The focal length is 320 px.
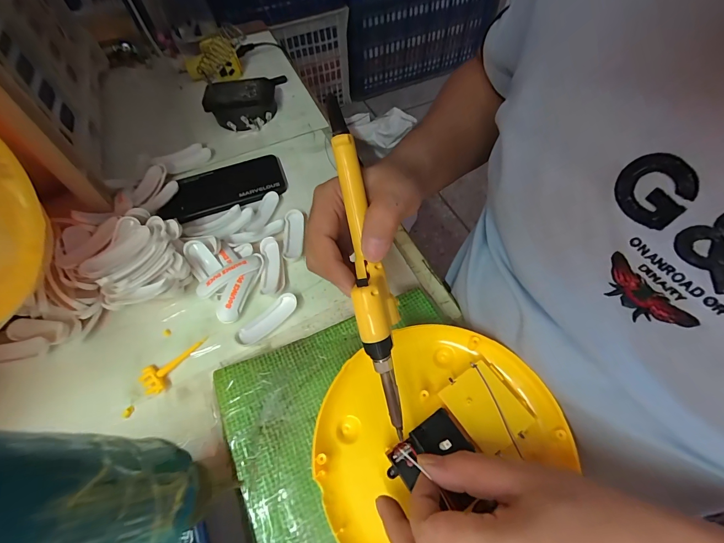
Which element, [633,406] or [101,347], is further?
[101,347]

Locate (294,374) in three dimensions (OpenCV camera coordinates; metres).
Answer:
(-0.062, 0.094, 0.296)

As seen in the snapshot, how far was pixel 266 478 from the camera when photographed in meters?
0.26

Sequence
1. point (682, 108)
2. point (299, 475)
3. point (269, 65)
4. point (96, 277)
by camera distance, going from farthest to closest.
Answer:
point (269, 65) → point (96, 277) → point (299, 475) → point (682, 108)

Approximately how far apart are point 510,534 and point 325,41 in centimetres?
155.4

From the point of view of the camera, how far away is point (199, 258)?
356 millimetres

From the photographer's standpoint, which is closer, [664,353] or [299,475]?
[664,353]

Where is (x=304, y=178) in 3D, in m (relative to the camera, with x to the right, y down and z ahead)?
(-0.080, -0.127, 0.443)

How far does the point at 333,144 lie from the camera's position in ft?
0.73

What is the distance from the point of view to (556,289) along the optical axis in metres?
0.24

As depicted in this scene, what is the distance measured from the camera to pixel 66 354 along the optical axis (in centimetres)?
33.0

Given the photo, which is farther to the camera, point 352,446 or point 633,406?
point 352,446

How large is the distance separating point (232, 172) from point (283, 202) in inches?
3.71

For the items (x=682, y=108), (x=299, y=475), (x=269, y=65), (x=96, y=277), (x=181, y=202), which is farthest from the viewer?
(x=269, y=65)

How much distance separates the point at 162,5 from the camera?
0.56 meters

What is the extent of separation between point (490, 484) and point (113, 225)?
43.0 cm

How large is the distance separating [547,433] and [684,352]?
0.354ft

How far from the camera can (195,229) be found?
39.9cm

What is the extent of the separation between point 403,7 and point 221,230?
1447 millimetres

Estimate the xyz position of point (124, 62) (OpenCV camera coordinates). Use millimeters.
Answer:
(-447, -394, 611)

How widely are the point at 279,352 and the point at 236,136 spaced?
14.19 inches

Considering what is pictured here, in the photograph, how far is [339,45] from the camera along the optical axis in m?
1.33

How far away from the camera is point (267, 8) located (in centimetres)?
111.7
